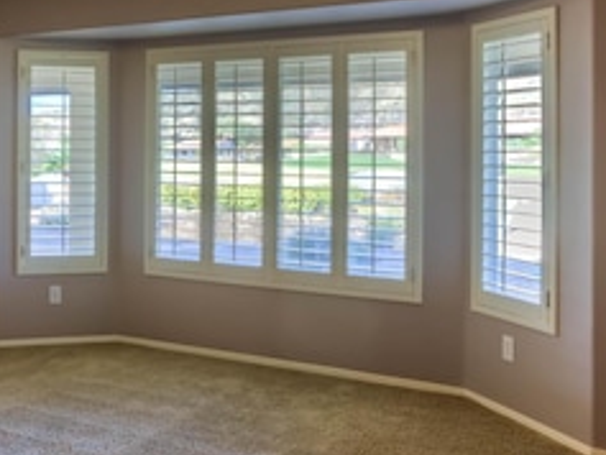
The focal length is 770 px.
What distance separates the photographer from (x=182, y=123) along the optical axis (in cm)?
516

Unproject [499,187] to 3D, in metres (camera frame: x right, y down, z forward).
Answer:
(0.99, -0.23, 4.32)

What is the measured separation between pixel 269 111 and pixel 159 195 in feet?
3.28

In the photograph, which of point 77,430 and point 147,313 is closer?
point 77,430

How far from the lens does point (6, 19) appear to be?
4962mm

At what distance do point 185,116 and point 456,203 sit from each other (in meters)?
1.82

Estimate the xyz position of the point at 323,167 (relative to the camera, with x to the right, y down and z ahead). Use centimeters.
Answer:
(10, -38, 485)

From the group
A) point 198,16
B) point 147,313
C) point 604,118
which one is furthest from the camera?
point 147,313

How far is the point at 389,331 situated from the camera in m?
4.82

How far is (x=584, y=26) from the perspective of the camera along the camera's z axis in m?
3.78

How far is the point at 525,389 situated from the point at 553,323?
428mm

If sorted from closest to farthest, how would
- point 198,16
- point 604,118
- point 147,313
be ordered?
point 604,118
point 198,16
point 147,313

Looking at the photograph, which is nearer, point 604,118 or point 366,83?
point 604,118

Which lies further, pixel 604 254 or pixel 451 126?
pixel 451 126

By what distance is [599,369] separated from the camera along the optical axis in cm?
389

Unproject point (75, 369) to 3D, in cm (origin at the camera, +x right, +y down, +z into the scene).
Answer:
(-143, 88, 477)

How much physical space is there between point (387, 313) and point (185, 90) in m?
1.92

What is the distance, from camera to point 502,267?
4376 mm

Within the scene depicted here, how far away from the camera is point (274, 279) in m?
5.05

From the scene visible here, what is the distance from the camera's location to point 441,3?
420 centimetres

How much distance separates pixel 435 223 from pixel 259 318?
128 cm

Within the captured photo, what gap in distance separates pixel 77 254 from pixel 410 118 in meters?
2.45

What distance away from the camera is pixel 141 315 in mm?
5435
